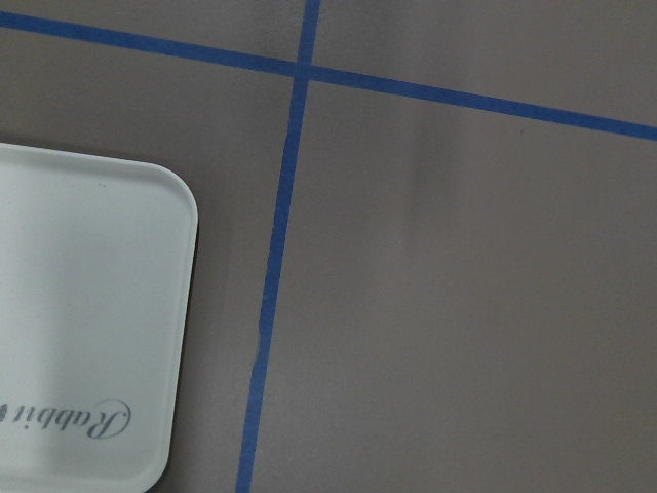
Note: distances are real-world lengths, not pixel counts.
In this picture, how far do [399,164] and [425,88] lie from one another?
5.6 cm

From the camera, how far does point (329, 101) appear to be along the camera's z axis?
12.82 inches

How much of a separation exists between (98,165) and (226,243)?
0.096 m

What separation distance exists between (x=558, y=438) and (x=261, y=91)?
331 millimetres

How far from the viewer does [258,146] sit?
12.67 inches

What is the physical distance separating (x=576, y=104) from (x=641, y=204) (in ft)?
0.296

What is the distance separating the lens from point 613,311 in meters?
0.353

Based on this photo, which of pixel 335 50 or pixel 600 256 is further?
pixel 600 256

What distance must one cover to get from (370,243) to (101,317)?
18.7 centimetres

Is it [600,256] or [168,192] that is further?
[600,256]

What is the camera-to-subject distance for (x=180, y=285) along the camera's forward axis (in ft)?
1.040

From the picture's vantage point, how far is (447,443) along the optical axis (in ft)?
1.128

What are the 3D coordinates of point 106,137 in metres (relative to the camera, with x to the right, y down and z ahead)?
(-0.146, -0.071, 0.311)

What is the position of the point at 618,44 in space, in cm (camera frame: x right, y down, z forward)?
(21.2, -14.7, 34.5)

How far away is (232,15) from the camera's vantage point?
0.317 meters

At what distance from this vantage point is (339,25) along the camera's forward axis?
324mm

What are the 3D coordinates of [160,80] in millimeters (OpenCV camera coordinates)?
(-111, -109, 314)

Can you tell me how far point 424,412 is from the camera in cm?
34.1

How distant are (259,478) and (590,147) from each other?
0.336 m

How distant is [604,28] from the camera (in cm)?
34.4
